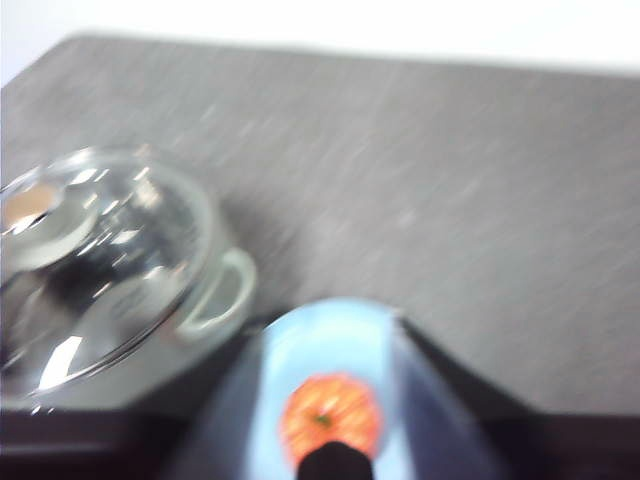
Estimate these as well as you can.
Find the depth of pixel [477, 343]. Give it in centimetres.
42.1
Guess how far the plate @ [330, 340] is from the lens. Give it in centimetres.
43.5
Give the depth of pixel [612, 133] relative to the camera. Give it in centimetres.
56.7
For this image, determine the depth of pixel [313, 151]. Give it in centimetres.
61.2
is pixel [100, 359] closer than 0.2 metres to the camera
No.
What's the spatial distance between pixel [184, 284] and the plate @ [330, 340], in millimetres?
163
